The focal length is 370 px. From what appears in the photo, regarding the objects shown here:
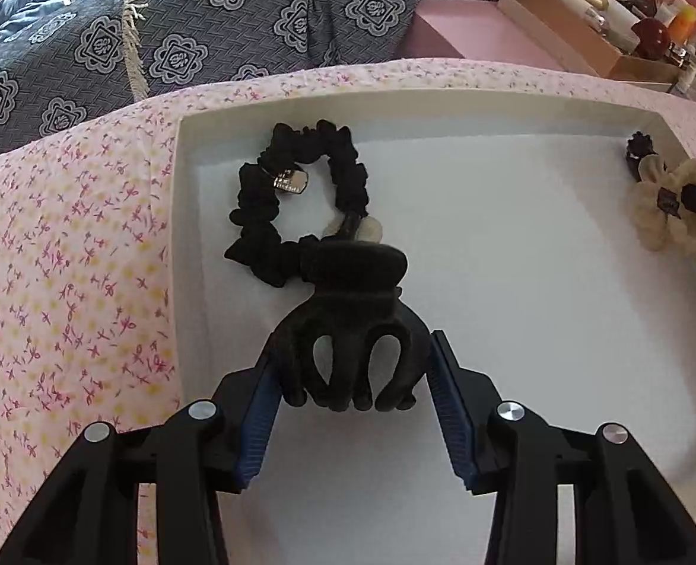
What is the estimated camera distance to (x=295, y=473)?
0.380 ft

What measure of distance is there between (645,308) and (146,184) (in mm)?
269

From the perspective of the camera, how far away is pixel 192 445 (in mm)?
67

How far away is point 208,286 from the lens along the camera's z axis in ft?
0.45

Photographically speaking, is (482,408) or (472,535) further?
(472,535)

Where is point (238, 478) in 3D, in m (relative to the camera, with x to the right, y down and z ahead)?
(-0.023, 0.041, 0.066)

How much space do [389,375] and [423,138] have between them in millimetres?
118

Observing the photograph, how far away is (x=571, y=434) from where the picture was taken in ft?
0.23

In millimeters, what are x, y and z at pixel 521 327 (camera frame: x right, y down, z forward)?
(74, 20, 143)

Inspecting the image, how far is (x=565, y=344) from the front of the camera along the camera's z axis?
142mm

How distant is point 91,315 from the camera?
0.420 feet

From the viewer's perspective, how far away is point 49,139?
0.526 feet

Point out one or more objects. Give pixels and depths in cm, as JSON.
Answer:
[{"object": "white tray", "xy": [474, 123], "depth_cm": 17.2}, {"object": "black scrunchie", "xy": [305, 194], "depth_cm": 15.5}]

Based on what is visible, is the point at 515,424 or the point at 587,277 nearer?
the point at 515,424

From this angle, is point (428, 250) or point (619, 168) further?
point (619, 168)

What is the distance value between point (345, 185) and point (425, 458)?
111 millimetres

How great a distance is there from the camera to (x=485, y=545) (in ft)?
0.36

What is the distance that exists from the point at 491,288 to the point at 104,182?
193 mm
